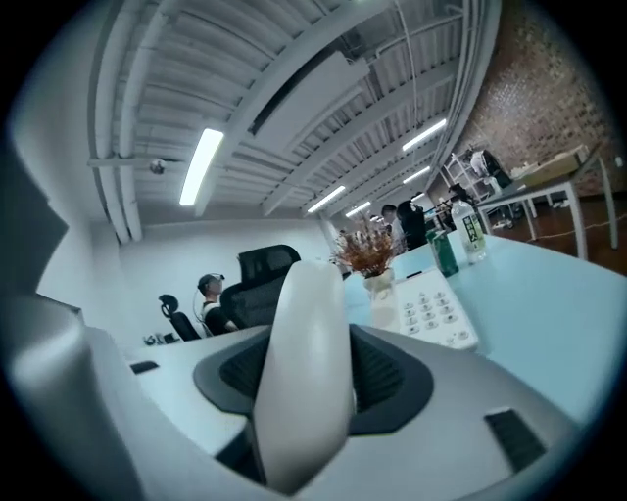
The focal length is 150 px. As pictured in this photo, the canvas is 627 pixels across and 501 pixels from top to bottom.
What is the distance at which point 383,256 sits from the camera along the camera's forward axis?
0.382m

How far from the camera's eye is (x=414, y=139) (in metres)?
2.410

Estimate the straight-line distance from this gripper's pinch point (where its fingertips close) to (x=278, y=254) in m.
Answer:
0.654

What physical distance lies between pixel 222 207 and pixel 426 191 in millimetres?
6232

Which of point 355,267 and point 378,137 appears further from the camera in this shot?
point 378,137

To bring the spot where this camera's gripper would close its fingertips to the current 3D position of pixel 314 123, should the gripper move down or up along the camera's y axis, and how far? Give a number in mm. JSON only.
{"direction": "up", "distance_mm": 1774}

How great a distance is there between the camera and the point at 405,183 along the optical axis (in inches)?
176.40

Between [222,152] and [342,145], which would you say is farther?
[342,145]

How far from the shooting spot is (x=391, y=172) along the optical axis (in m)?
4.153

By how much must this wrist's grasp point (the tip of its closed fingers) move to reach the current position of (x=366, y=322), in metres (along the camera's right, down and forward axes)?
(0.139, 0.130, 0.231)

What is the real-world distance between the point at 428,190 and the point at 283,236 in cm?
519.8

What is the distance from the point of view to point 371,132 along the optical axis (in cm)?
256.9

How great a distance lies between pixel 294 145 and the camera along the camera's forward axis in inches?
75.88

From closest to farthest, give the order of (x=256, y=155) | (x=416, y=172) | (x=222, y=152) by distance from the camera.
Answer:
(x=222, y=152) < (x=256, y=155) < (x=416, y=172)

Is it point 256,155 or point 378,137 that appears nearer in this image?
point 256,155

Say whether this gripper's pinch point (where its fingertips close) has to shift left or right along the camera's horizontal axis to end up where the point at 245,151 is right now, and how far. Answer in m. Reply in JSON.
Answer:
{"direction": "left", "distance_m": 1.049}

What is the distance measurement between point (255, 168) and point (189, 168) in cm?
137.8

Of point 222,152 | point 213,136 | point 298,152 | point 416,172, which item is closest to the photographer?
point 213,136

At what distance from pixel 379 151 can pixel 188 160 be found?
4153 mm

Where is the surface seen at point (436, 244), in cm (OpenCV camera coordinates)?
(31.5, -1.3, 31.7)

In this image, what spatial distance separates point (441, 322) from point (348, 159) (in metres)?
3.941

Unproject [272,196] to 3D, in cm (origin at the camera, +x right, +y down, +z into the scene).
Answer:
(-98.0, -127.0, 335.5)

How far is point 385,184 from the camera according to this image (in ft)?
15.203

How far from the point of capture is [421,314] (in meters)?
0.189

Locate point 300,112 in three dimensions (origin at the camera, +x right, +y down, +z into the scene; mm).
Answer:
(-162, -1636, 1385)

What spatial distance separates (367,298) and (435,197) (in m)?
5.875

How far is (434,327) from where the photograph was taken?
156 mm
